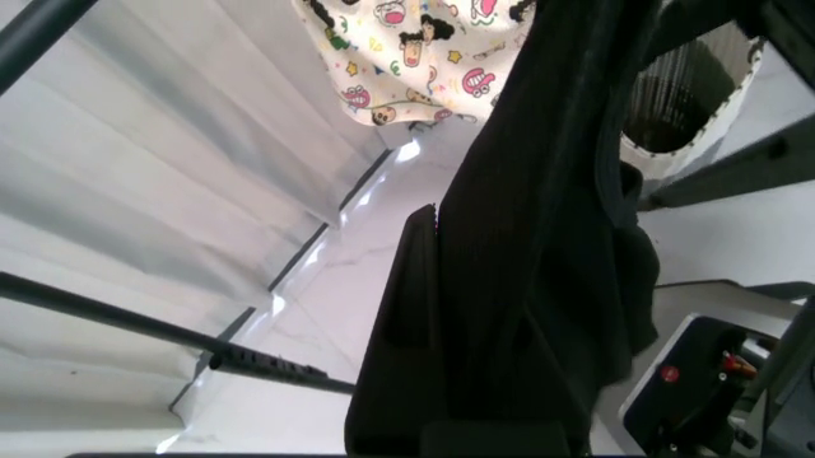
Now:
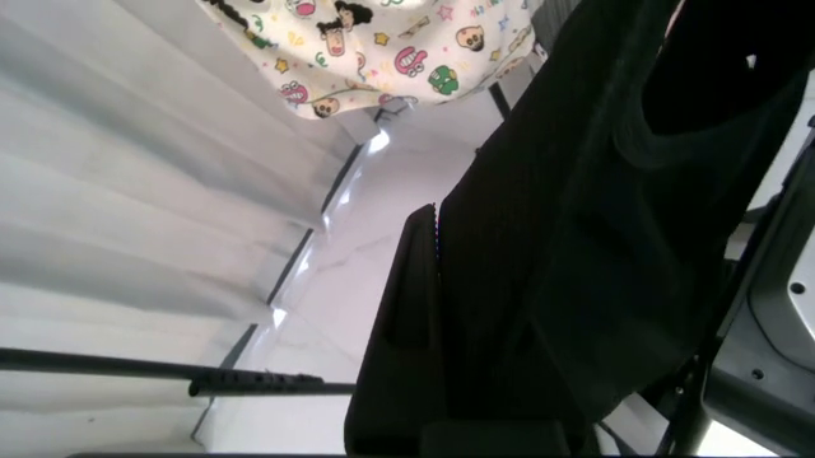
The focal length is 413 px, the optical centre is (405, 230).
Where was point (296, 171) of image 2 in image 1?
[323, 164]
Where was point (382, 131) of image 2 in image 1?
[414, 141]
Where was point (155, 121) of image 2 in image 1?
[203, 92]
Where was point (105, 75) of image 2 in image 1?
[166, 39]
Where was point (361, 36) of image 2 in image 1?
[437, 51]
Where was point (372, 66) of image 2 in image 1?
[441, 82]
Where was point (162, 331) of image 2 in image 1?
[164, 297]
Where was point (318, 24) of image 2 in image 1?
[401, 34]
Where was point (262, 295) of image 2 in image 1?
[266, 280]
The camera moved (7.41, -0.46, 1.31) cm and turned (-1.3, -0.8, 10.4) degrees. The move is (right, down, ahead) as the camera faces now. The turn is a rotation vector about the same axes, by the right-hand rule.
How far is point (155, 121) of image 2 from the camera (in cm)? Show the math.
Same point in image 1: (203, 92)
Lens distortion: small
Corrected for the turn = (203, 92) rotated by (1.3, 0.8, -10.4) degrees = (186, 121)
Parallax in x = 186 - 155 = 31 px
Pixels from centre = 186 - 405 = -219 px
Depth = (focal length * move right - pixels from centre * move ahead) / parallax = (413 * 7.41 - (-219) * 1.31) / 31 = (3060.33 - (-286.89)) / 31 = 3347.22 / 31 = 108.0 cm
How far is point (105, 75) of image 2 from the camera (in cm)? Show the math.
Same point in image 1: (166, 39)
Lens distortion: small
Corrected for the turn = (166, 39) rotated by (1.3, 0.8, -10.4) degrees = (140, 75)
Parallax in x = 140 - 105 = 35 px
Pixels from centre = 140 - 405 = -265 px
Depth = (focal length * move right - pixels from centre * move ahead) / parallax = (413 * 7.41 - (-265) * 1.31) / 35 = (3060.33 - (-347.15)) / 35 = 3407.48 / 35 = 97.4 cm
